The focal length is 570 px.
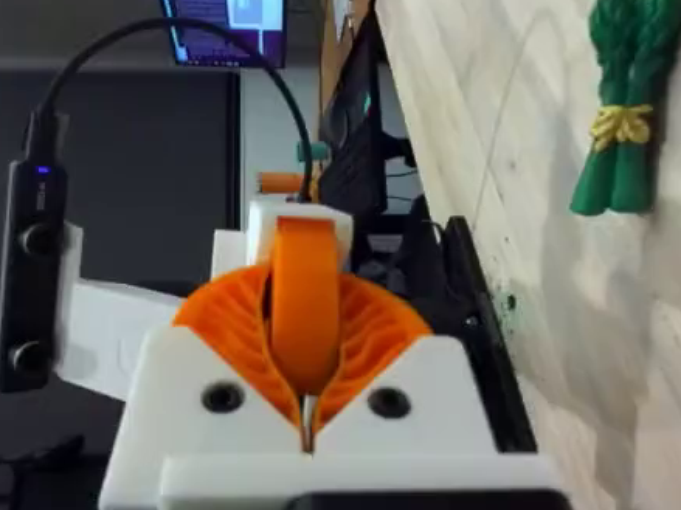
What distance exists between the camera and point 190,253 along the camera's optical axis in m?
2.382

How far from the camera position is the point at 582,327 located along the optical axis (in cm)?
31.3

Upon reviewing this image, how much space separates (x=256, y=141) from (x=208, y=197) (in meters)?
0.356

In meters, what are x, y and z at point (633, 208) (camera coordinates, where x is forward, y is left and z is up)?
(0.249, -0.122, 0.020)

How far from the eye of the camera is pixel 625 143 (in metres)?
0.245

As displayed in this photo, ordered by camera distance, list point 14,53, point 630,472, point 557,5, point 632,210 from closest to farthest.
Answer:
point 632,210
point 630,472
point 557,5
point 14,53

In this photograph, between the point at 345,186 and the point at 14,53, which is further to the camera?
the point at 14,53

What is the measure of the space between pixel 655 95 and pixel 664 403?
0.428ft

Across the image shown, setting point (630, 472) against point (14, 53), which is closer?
point (630, 472)

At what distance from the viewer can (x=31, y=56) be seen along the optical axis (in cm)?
220.9

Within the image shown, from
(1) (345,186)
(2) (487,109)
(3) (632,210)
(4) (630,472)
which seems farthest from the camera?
(1) (345,186)

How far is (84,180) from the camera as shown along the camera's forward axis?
2310 mm

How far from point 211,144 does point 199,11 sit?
1.131 meters

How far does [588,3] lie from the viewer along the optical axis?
0.956ft

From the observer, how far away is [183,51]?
1.569m

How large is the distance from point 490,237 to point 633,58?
199 millimetres

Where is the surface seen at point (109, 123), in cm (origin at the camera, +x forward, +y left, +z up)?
(236.0, 99.9, 57.0)

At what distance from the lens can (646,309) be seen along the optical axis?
0.262 metres

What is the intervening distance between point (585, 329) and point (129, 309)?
0.237 meters

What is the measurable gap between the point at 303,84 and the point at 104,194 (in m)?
0.952

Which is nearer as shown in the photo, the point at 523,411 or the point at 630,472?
the point at 630,472

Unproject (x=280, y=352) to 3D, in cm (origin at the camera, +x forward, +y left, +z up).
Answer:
(12.9, 1.4, -2.2)

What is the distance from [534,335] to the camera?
1.202 feet
